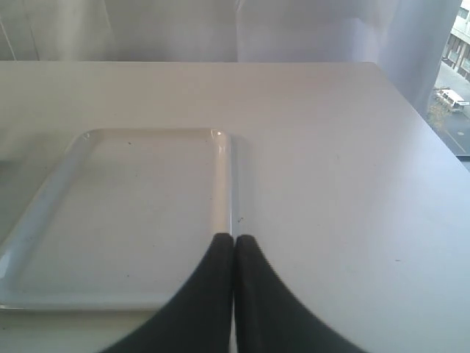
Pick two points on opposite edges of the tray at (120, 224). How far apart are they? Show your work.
Actual size ≈ 20.4 cm
Edges: (20, 219), (230, 219)
Apparent size = 230 − 20 = 210 px
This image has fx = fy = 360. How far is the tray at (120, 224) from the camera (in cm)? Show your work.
Depth = focal length × actual size ÷ apparent size = 360 × 20.4 ÷ 210 = 35.0 cm
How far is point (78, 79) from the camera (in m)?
0.637
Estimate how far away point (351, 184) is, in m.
0.403
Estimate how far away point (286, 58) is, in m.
0.701
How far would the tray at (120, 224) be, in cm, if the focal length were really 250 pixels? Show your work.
Depth = focal length × actual size ÷ apparent size = 250 × 20.4 ÷ 210 = 24.3 cm
